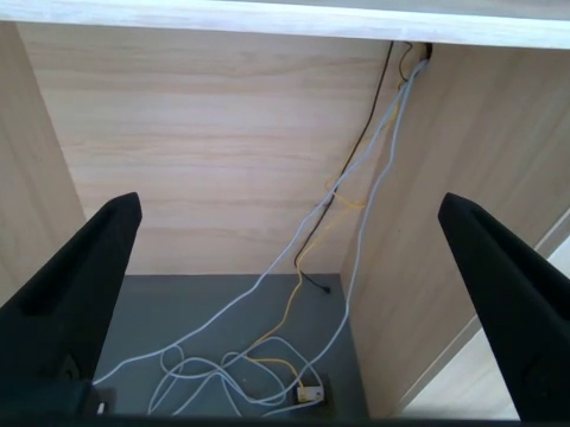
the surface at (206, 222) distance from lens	1160 mm
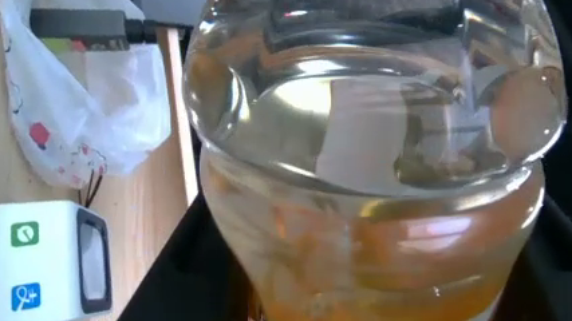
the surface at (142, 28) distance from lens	616 mm
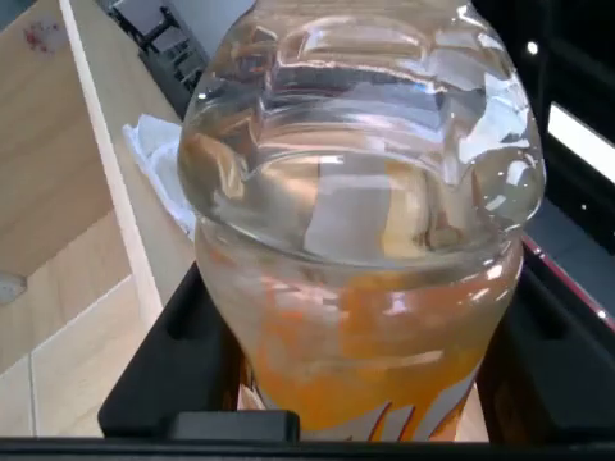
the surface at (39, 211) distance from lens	1235 mm
